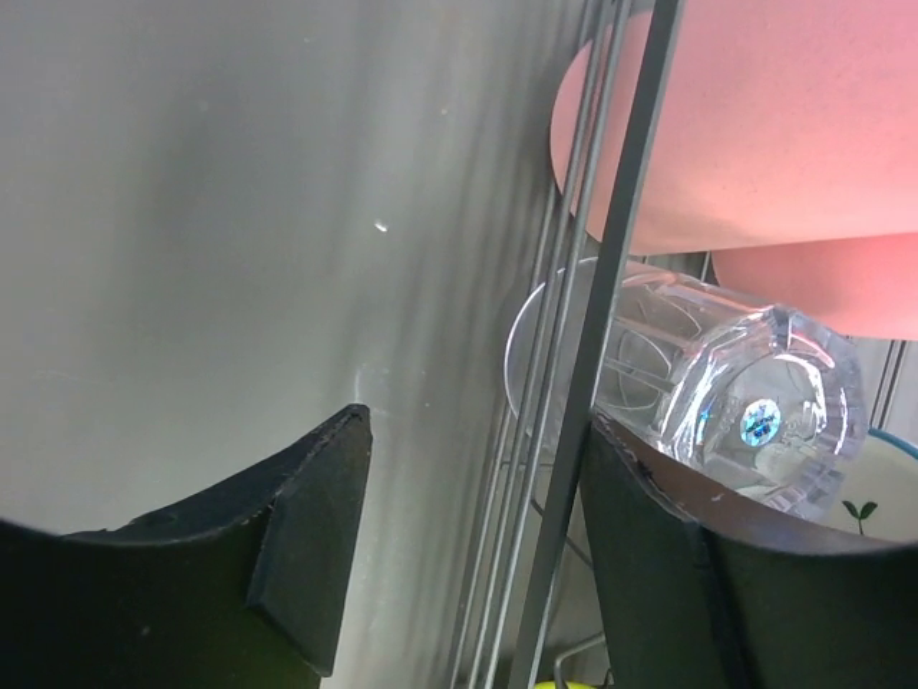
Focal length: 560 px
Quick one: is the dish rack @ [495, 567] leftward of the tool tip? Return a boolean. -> False
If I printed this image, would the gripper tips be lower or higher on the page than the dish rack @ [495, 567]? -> Higher
